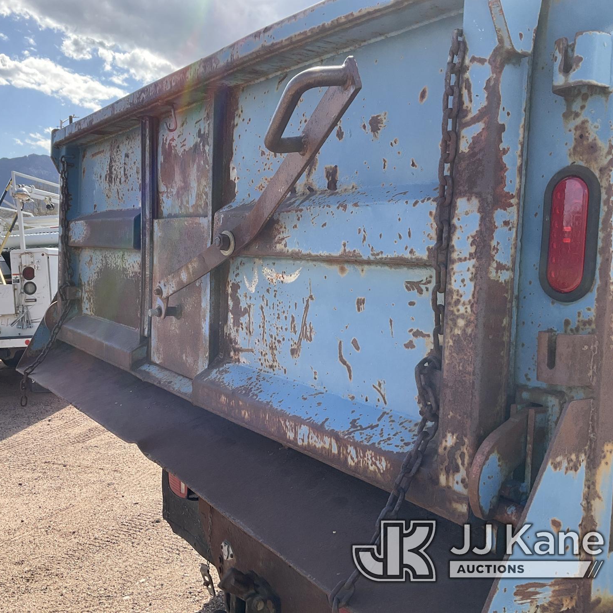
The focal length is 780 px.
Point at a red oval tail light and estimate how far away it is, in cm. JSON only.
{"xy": [568, 234], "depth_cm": 103.2}
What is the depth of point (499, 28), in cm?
101.8
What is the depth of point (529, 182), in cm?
105.8
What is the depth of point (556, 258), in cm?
103.7
